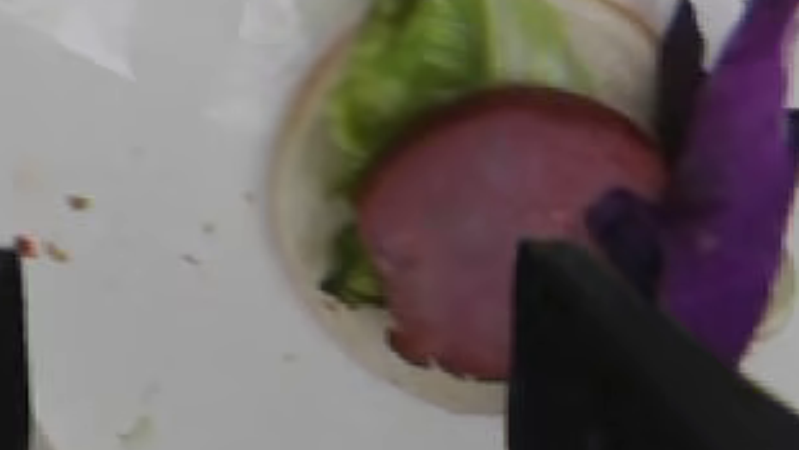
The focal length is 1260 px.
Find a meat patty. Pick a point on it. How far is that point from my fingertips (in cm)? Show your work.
Where the fingertips would meet: at (272, 336), depth: about 12.1 cm
Meat patty: at (507, 168), depth: about 23.2 cm
Forward = object depth - fingertip depth = 23.2 - 12.1 = 11.1 cm
Right of the fingertips: about 4.4 cm
Down from the fingertips: about -0.5 cm
Total distance = sqrt(forward^2 + right^2 + down^2) = sqrt(11.1^2 + 4.4^2 + (-0.5)^2) = 12.0 cm
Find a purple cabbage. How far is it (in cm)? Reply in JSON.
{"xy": [702, 248], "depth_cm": 22.6}
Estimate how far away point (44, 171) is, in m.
0.267
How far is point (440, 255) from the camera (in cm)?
23.9
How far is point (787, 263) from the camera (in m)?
0.280
